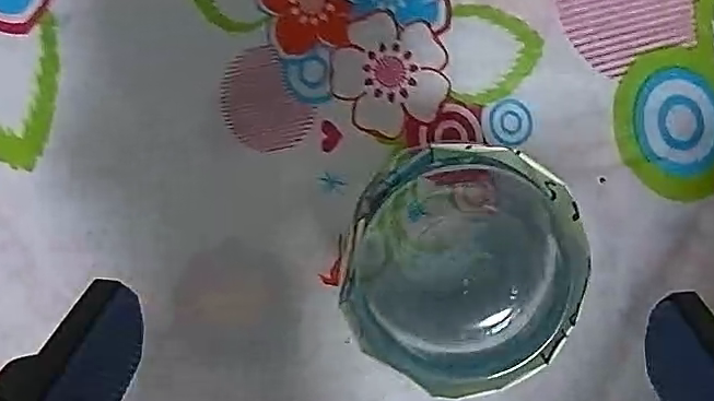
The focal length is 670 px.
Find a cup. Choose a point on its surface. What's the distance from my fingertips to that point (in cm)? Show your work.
Where the fingertips would meet: at (388, 279), depth ~ 13.1 cm
Cup: at (465, 281), depth ~ 15.8 cm
Ahead = object depth - fingertip depth = 15.8 - 13.1 = 2.7 cm
Right of the fingertips ~ 1.8 cm
Down from the fingertips ~ 0.8 cm
Distance = sqrt(ahead**2 + right**2 + down**2) = sqrt(2.7**2 + 1.8**2 + 0.8**2) = 3.3 cm
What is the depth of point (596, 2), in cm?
23.6
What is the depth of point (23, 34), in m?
0.243
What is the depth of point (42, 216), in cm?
23.3
